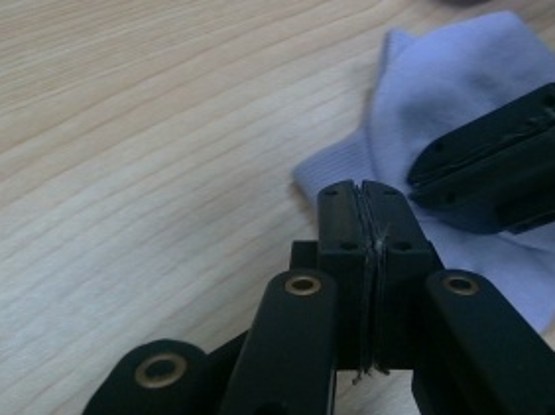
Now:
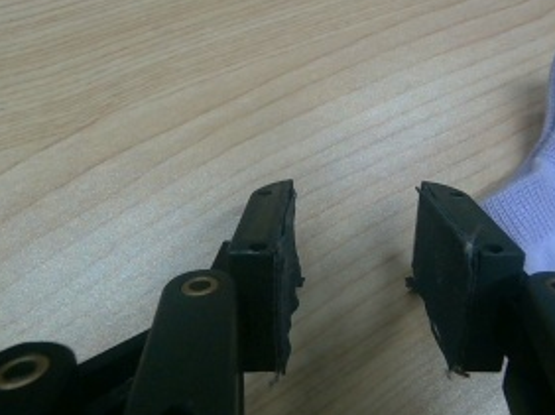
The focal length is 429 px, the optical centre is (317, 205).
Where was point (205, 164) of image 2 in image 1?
[20, 198]
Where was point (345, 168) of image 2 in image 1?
[177, 189]
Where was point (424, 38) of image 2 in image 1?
[265, 49]
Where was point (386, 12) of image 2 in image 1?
[227, 25]
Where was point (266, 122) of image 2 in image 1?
[92, 148]
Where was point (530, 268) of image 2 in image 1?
hidden
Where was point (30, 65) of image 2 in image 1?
out of view
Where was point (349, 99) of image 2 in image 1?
[184, 117]
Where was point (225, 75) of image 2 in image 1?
[47, 100]
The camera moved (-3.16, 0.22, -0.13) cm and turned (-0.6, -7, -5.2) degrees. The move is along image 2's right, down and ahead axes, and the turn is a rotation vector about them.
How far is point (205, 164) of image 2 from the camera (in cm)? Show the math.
Match in image 1: (20, 198)
Lens distortion: small
Without the rotation = (20, 198) rotated by (0.6, 7, 5.2) degrees = (93, 171)
Shift in x = 93 - 205 = -112 px
Pixels from centre = 93 - 317 = -224 px
Depth = (focal length · move right - pixels from centre · move ahead) / shift = (429 · (-3.16) - (-224) · (-0.13)) / (-112) = (-1355.64 - 29.12) / (-112) = -1384.76 / (-112) = 12.4 cm
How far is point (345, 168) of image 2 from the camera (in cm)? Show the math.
Match in image 1: (177, 189)
Lens distortion: small
Without the rotation = (177, 189) rotated by (0.6, 7, 5.2) degrees = (235, 175)
Shift in x = 235 - 345 = -110 px
Pixels from centre = 235 - 317 = -82 px
Depth = (focal length · move right - pixels from centre · move ahead) / shift = (429 · (-3.16) - (-82) · (-0.13)) / (-110) = (-1355.64 - 10.66) / (-110) = -1366.3 / (-110) = 12.4 cm
